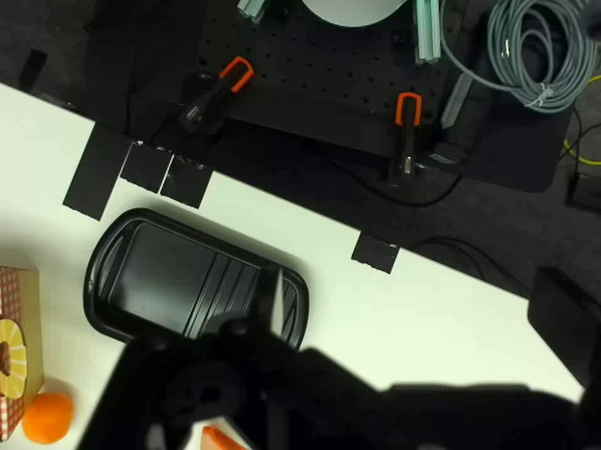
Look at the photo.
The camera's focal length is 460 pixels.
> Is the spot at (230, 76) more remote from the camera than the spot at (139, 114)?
No.
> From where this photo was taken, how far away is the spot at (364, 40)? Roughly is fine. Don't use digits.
Fifty-five centimetres.
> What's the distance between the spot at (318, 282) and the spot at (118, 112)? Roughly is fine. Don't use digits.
One hundred eleven centimetres.
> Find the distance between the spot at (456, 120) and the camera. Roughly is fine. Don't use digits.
Fifty-three centimetres.
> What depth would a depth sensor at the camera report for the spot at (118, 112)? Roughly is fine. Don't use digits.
One hundred forty centimetres.
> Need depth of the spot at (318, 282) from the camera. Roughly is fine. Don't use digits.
Fifty-four centimetres.
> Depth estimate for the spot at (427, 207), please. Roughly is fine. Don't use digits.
One hundred thirty-five centimetres.
